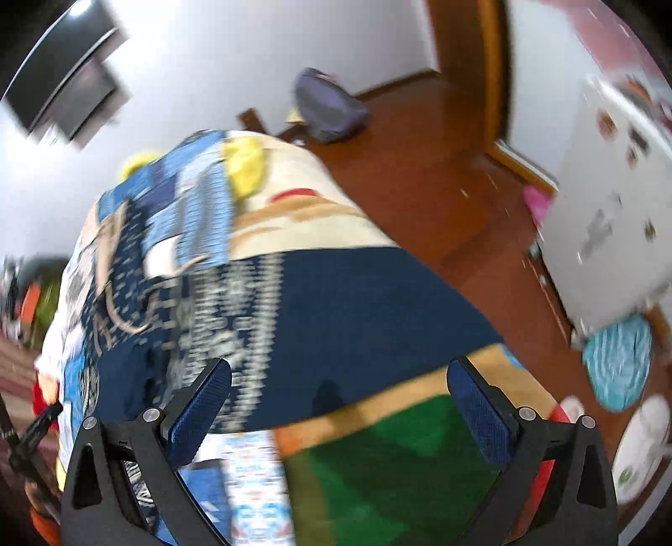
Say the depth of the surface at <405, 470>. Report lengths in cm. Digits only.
12.9

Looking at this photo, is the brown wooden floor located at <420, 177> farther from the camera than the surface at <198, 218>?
yes

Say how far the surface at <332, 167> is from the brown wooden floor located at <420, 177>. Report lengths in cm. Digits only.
43.6

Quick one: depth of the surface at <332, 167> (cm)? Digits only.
116.5

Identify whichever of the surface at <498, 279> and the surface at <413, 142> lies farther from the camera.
surface at <413, 142>

